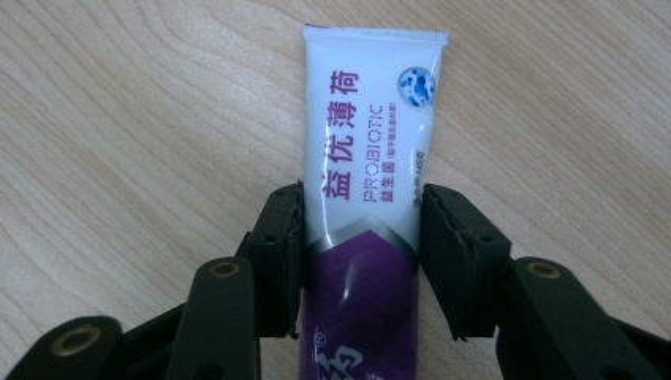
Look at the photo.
Estimate the real-world distance between the tube at (367, 159) and the spot at (284, 352). Answer in meters. No need to be exact.

The distance is about 0.07 m.

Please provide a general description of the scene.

A white and purple tube with Chinese lettering lies on a light wood-grain surface. Two black gripper fingers are positioned on either side of it, extending from the lower part of the view.

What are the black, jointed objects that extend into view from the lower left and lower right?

They are the fingers of a gripper.

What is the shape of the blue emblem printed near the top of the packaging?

It is circular.

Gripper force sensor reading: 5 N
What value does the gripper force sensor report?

5 N

